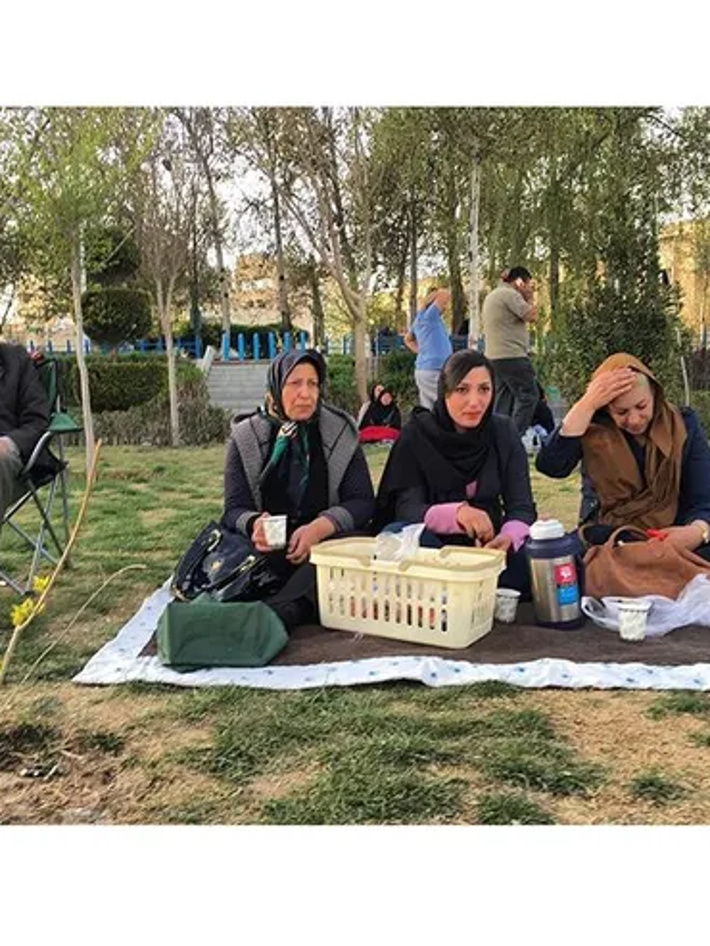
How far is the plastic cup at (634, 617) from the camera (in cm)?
232.8
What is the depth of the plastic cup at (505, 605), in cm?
252.9
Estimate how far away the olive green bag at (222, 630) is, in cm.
222.9
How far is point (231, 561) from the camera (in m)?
2.537
